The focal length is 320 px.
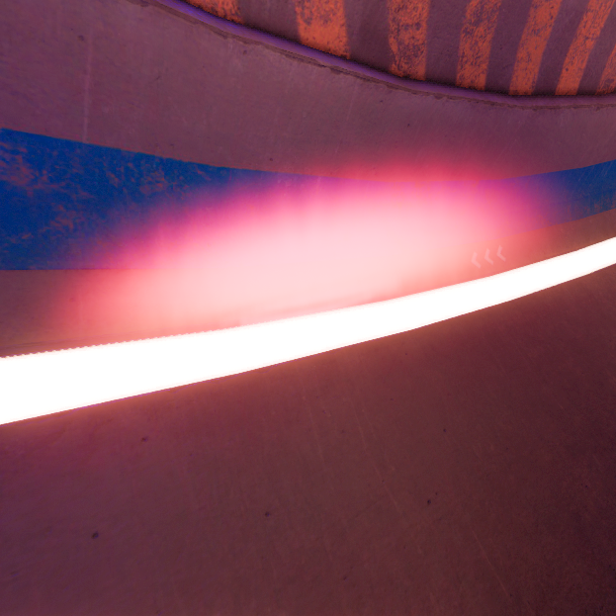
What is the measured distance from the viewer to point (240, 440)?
4.38 meters

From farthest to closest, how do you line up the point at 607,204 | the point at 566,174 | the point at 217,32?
the point at 607,204 → the point at 566,174 → the point at 217,32

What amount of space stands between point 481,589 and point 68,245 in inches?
286

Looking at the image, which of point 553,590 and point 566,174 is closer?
point 553,590

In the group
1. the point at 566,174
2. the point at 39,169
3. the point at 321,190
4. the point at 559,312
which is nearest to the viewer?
the point at 39,169

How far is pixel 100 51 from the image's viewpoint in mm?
3515

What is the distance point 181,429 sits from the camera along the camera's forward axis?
4.11 m

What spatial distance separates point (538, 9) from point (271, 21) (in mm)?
5739

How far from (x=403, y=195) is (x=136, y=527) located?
23.6 feet

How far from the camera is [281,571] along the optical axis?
376cm

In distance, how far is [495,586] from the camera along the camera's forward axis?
4.58 m

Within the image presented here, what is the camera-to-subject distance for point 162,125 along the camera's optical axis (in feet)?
13.7

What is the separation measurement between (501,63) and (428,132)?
8.14ft

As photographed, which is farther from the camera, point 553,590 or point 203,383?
point 553,590

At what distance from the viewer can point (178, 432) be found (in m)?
4.07

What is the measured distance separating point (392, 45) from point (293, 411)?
6.49 m

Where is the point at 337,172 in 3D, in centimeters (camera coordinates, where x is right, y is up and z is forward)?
(55, 252, 590)

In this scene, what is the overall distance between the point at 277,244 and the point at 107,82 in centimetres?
304

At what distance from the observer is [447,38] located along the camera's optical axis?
5943 millimetres

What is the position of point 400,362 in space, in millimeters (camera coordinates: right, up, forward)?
(1842, -1080, 6264)

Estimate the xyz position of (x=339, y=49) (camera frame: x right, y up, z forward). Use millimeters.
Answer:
(521, 4241, 5198)

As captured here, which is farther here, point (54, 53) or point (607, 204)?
point (607, 204)

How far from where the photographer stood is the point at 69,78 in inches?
138
